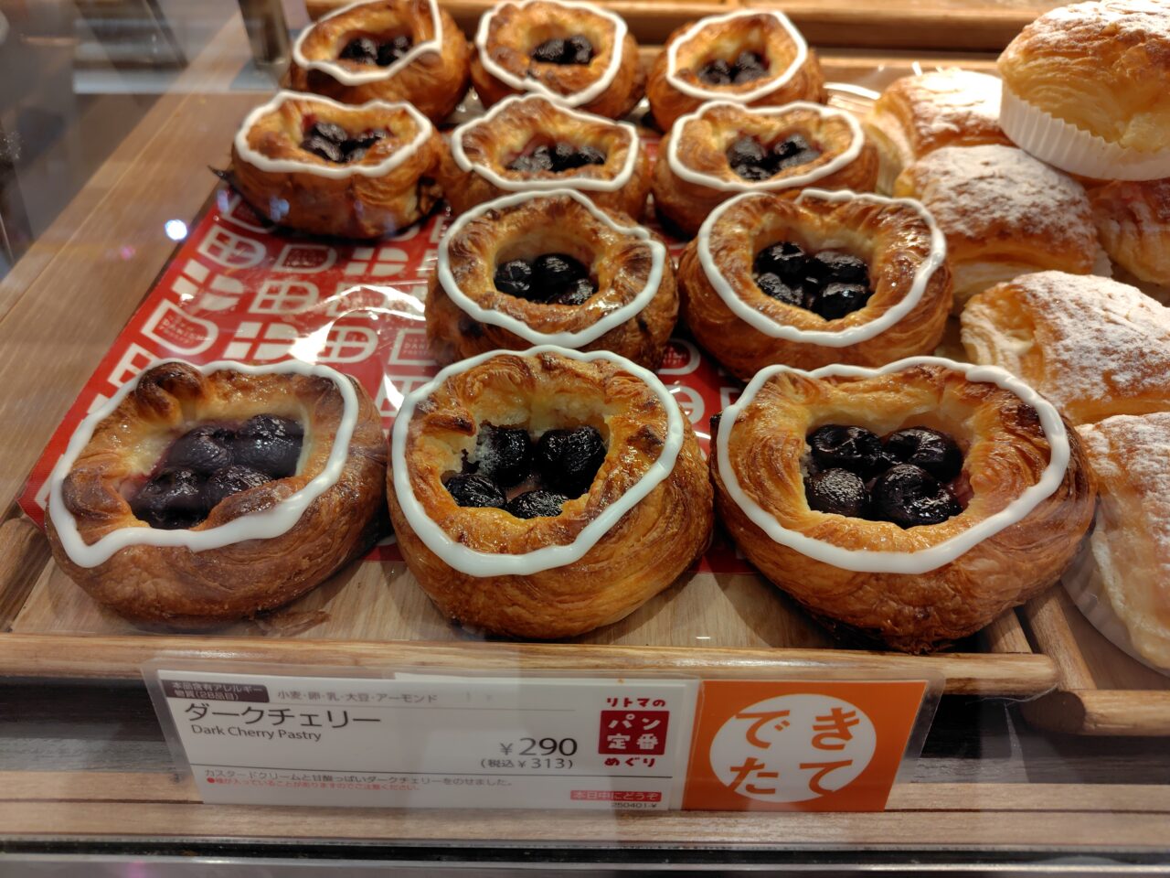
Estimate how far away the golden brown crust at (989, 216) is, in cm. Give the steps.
Opposite edges: (896, 180), (1108, 273)
True size ≈ 9.3 cm
Size in pixels = sqrt((1108 - 896)^2 + (273 - 180)^2) = 232 px
Focal length ≈ 780 px
Distance = focal length * true size / size in pixels = 780 * 9.3 / 232 = 31.3 cm
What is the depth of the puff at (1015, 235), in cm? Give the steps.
Opposite edges: (896, 180), (1107, 273)
True size ≈ 9.3 cm
Size in pixels = sqrt((1107 - 896)^2 + (273 - 180)^2) = 231 px
Distance = focal length * true size / size in pixels = 780 * 9.3 / 231 = 31.4 cm
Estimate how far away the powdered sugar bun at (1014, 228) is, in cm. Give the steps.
Opposite edges: (895, 182), (1108, 273)
True size ≈ 9.3 cm
Size in pixels = sqrt((1108 - 895)^2 + (273 - 182)^2) = 232 px
Distance = focal length * true size / size in pixels = 780 * 9.3 / 232 = 31.3 cm
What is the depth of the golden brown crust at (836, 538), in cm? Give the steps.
Opposite edges: (717, 496), (1096, 496)
True size ≈ 11.4 cm
Size in pixels = 1096 - 717 = 379 px
Distance = focal length * true size / size in pixels = 780 * 11.4 / 379 = 23.5 cm
